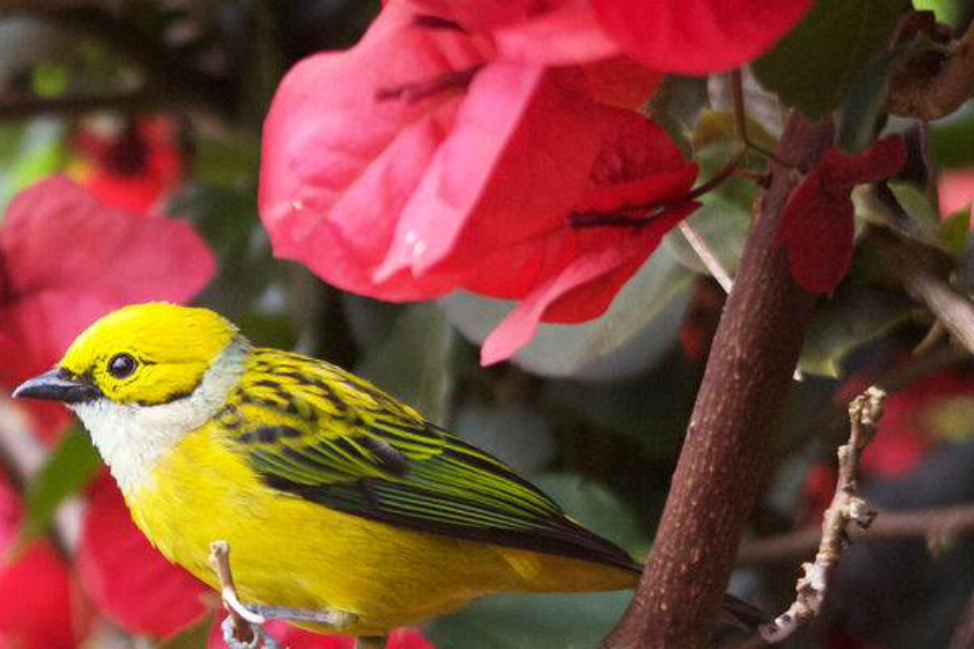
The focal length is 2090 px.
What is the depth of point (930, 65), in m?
0.31
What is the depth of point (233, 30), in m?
0.52
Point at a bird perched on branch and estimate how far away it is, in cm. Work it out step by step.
Position in the image: (313, 485)
Edge pixels: (26, 381), (755, 622)
Apparent span = sqrt((755 - 26)^2 + (622 - 381)^2) = 768 px
Real span ≈ 14.4 cm
Depth = focal length * real span / apparent span = 2090 * 14.4 / 768 = 39.2 cm
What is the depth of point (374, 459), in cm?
39.5
